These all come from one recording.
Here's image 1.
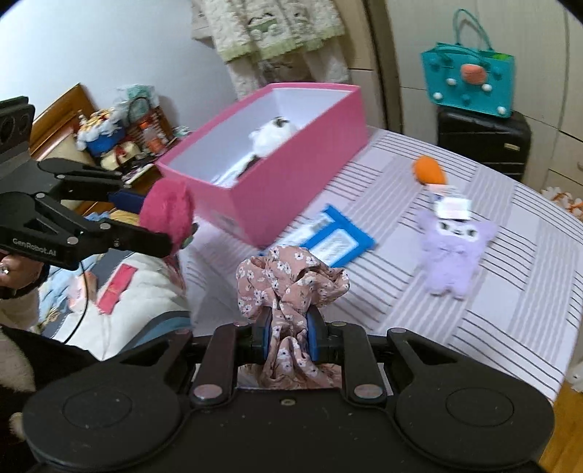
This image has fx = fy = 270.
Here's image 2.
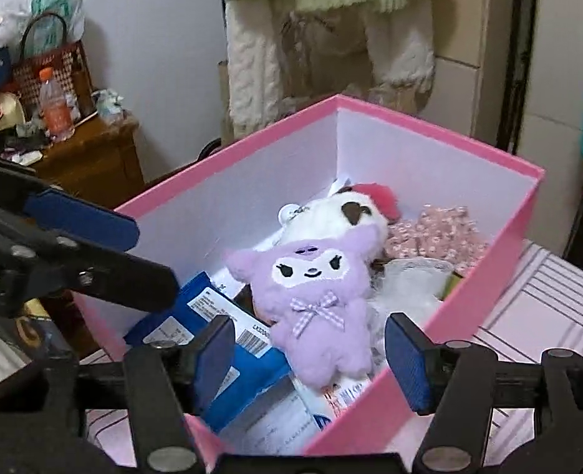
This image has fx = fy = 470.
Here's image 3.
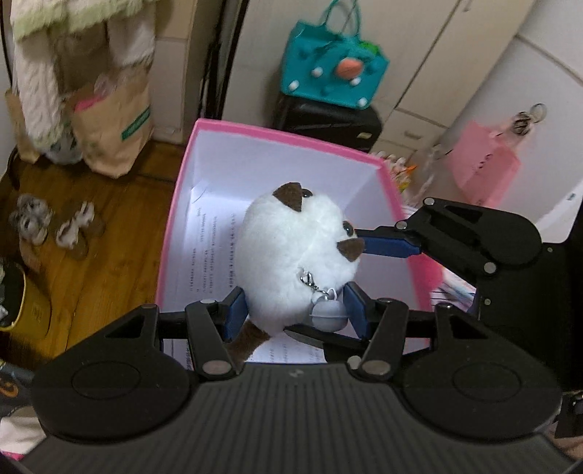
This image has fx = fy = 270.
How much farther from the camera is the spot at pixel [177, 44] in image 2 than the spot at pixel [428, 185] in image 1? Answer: 1029 millimeters.
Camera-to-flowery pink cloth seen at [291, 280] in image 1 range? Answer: Roughly 145 millimeters.
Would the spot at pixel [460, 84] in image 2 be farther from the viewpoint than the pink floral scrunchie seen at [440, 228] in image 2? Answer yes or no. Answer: Yes.
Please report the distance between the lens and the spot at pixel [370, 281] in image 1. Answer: Roughly 272 millimeters.
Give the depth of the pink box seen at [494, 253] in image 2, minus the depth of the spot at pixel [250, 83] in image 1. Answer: -648 millimeters.
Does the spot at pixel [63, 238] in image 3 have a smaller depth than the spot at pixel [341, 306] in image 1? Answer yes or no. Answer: No.
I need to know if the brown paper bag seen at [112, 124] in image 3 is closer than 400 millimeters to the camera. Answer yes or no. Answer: No.
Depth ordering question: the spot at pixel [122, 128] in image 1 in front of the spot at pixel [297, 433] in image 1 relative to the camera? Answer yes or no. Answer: No.
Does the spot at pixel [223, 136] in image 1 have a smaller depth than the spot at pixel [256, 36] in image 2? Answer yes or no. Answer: Yes.
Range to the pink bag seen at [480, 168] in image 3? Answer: Roughly 842 millimeters.
